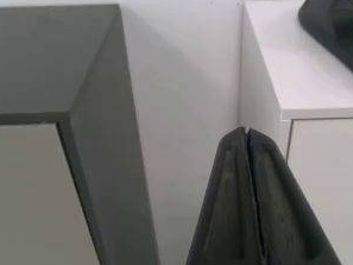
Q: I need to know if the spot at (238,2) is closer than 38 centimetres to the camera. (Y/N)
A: N.
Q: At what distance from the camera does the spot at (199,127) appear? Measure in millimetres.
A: Approximately 770 millimetres.
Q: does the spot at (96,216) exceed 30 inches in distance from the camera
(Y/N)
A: N.
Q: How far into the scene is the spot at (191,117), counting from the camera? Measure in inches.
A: Approximately 29.7 inches.
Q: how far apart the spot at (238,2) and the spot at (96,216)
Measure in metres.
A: Approximately 0.399 metres.
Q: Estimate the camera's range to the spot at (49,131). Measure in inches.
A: Approximately 14.9 inches.
